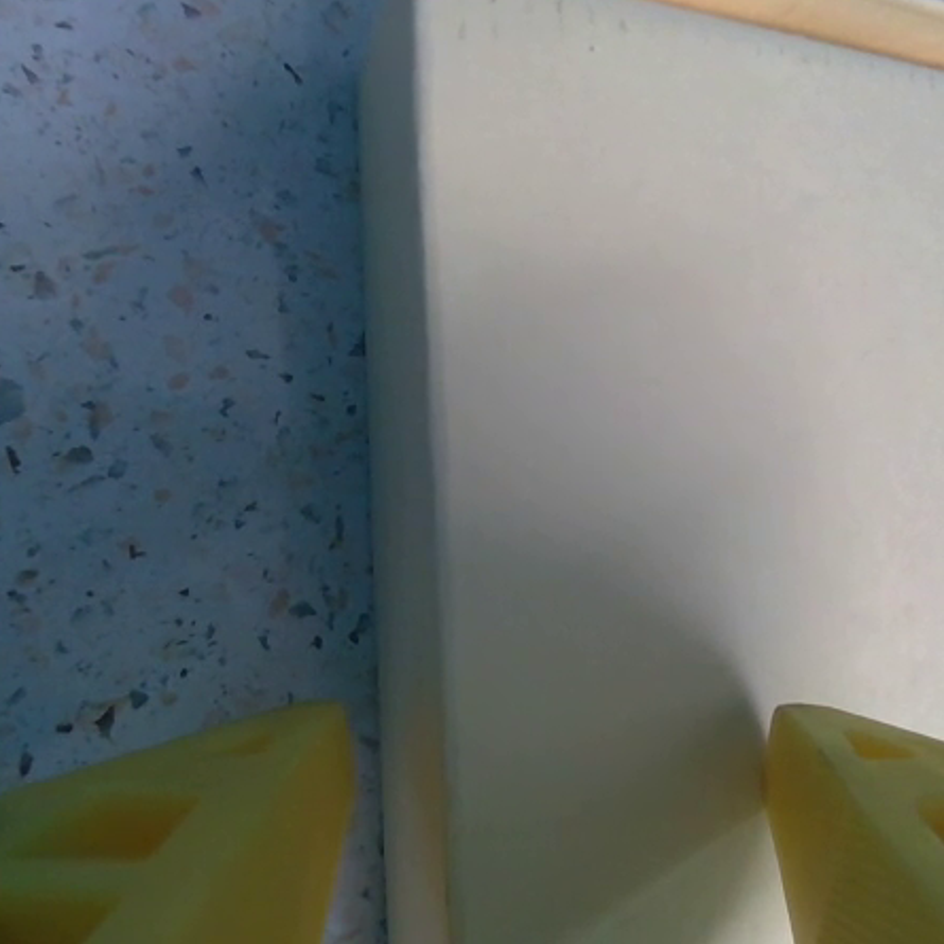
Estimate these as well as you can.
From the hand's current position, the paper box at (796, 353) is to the right.
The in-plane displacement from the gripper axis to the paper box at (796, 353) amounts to 2.9 centimeters to the right and 3.7 centimeters up.
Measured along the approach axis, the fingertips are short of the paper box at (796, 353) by 2.8 centimeters.
